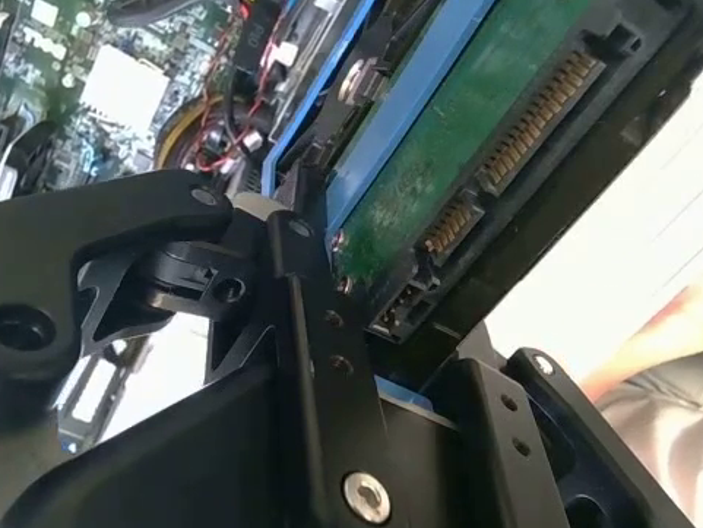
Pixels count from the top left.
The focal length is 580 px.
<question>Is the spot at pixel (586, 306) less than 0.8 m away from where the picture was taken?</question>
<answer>yes</answer>
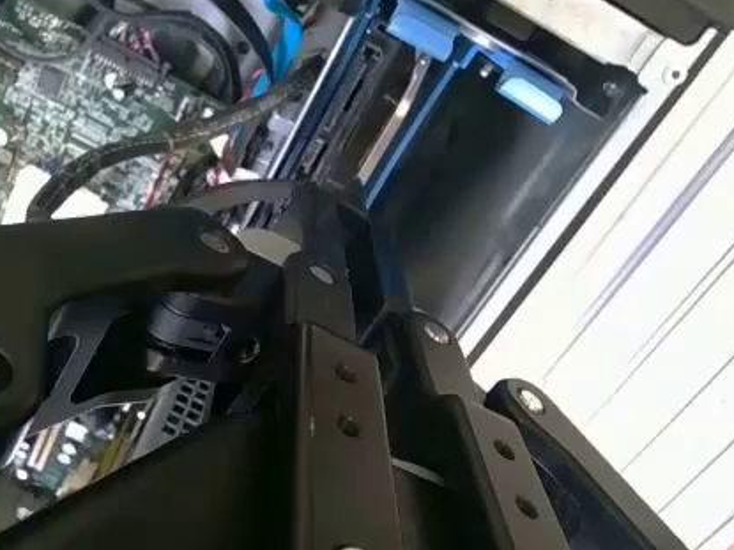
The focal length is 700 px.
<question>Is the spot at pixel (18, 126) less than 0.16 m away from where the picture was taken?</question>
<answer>no</answer>
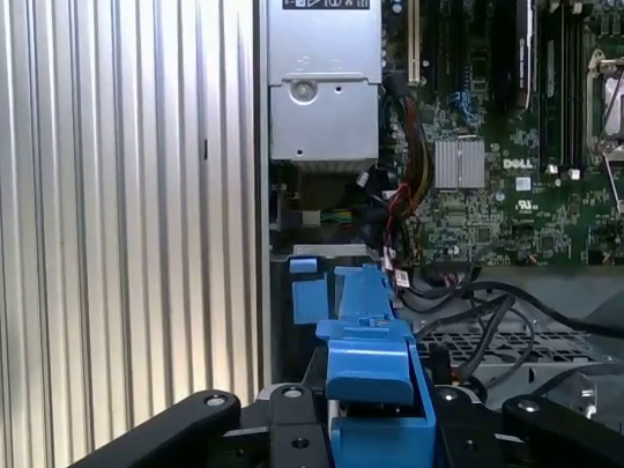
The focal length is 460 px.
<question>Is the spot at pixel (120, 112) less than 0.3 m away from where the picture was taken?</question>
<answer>no</answer>
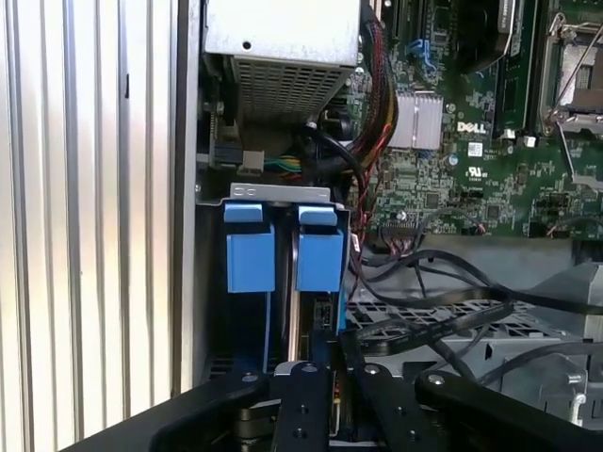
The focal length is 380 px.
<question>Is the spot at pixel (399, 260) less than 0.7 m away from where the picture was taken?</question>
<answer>yes</answer>
